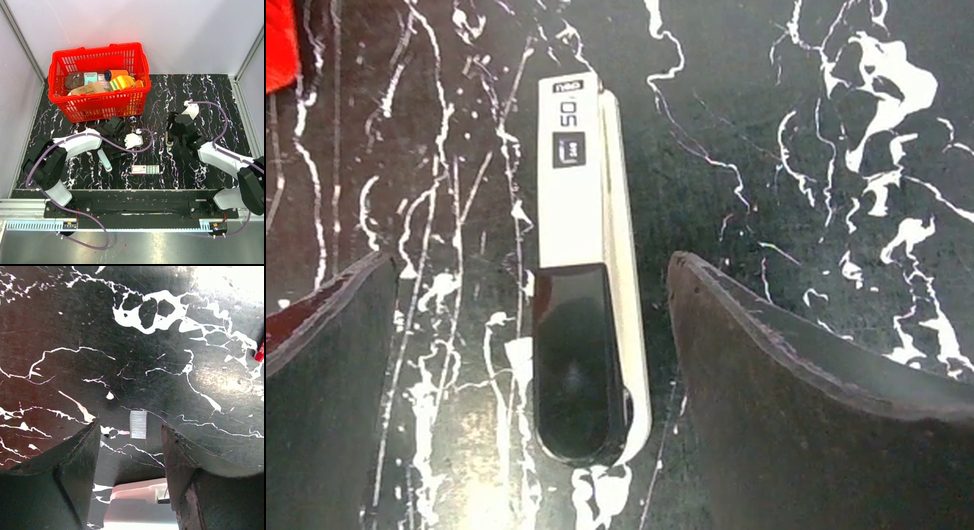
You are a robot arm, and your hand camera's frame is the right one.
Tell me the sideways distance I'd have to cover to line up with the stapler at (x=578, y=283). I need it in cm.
That's 1.4 cm right.
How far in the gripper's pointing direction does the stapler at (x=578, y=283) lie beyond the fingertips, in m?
That'd be 0.028 m.
